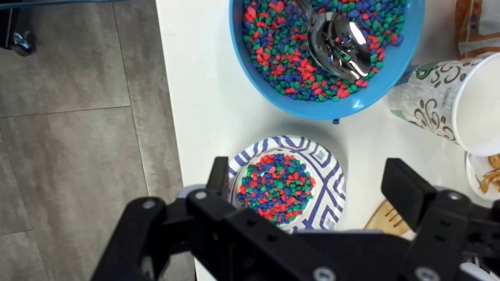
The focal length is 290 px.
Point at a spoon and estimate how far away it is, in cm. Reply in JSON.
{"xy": [339, 45], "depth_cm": 27.9}
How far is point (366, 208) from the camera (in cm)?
38.5
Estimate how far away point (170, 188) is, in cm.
123.3
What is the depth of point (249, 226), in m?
0.090
